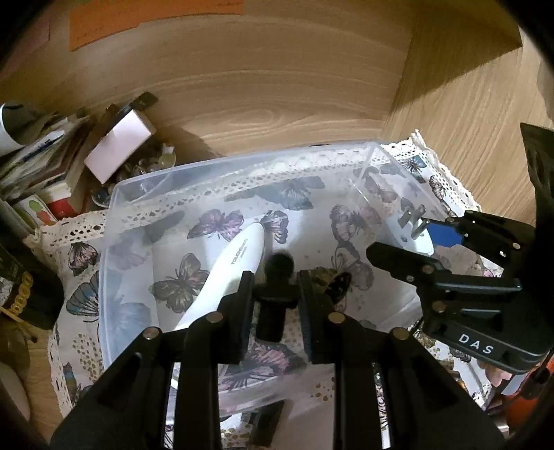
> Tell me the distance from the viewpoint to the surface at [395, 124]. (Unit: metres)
0.354 m
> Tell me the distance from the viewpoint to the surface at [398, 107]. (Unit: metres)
0.331 m
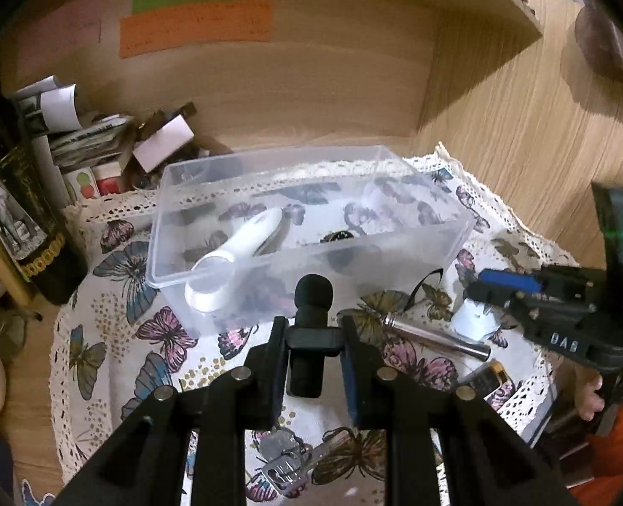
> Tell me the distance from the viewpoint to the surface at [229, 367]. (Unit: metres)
0.163 m
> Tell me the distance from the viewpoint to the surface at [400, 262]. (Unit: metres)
0.199 m
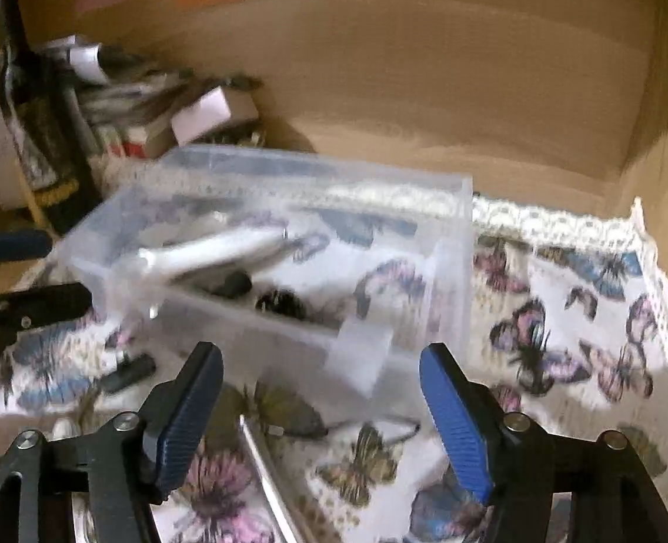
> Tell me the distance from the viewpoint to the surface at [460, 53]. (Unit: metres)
0.294 m
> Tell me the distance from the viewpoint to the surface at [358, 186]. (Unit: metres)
0.344 m
